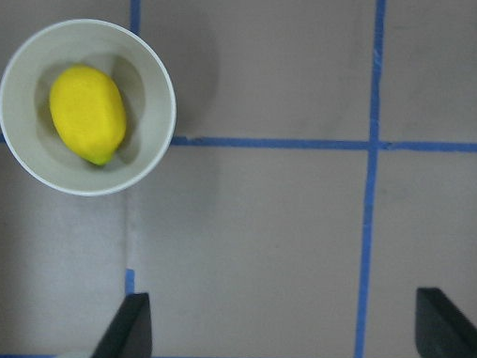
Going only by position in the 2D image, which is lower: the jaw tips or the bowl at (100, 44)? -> the jaw tips
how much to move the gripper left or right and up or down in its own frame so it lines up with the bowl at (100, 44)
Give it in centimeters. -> left 15.1 cm / up 12.4 cm
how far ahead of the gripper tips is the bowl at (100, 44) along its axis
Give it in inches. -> 10.1 in
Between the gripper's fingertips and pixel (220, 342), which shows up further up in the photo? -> the gripper's fingertips
